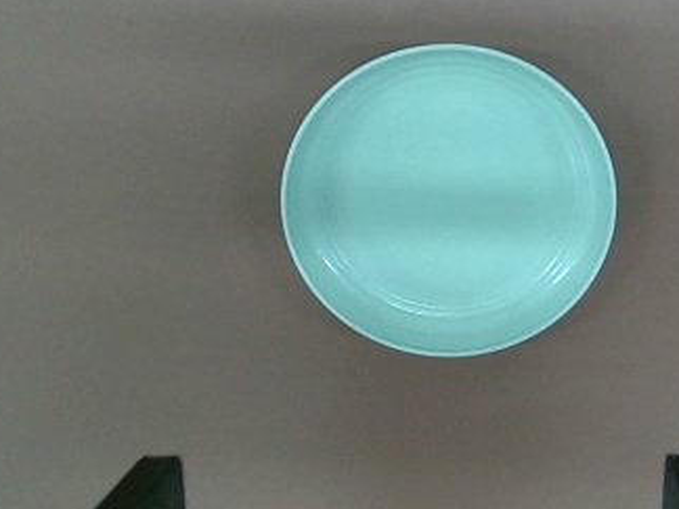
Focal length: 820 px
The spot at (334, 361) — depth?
Approx. 56.0 centimeters
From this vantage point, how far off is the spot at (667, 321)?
Approx. 51.7 centimeters
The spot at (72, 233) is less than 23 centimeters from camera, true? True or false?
False
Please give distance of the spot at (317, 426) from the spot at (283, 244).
Approx. 13.6 centimeters
